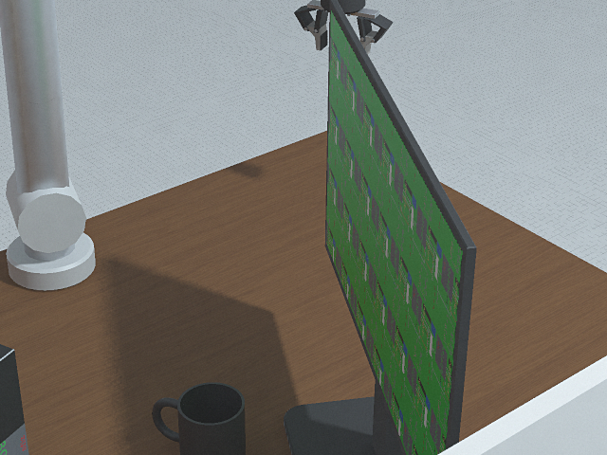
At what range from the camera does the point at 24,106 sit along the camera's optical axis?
62.33 inches

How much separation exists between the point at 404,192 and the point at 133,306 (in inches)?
24.99

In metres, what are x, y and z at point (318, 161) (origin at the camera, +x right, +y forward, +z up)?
(0.023, 2.016, 0.104)

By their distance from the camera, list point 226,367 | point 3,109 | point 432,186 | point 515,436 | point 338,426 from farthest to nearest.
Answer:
point 3,109 → point 226,367 → point 338,426 → point 432,186 → point 515,436

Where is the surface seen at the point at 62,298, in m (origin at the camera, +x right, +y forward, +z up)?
(-0.319, 1.687, -0.093)

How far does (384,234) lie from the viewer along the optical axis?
122.9cm

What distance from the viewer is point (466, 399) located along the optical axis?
4.962ft

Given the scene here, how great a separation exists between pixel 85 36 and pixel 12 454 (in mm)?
3468

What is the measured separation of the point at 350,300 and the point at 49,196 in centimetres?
44.8

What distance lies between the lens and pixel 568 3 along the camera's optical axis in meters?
4.918

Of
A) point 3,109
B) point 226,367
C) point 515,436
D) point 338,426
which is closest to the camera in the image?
point 515,436

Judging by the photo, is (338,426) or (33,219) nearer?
(338,426)

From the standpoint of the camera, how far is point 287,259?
1.772 meters

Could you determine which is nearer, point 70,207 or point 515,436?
point 515,436

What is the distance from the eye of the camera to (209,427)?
4.417 feet

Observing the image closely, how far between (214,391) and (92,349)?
0.248m

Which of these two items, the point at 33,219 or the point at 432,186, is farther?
the point at 33,219

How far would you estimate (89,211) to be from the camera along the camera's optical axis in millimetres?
3548

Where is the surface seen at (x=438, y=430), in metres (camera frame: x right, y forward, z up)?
(0.116, 1.091, -0.174)

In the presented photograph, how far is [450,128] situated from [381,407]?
271.5 centimetres

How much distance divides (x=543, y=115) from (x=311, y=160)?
221.8cm

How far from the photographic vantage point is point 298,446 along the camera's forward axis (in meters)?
1.423

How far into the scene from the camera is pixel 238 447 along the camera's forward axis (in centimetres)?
138.1
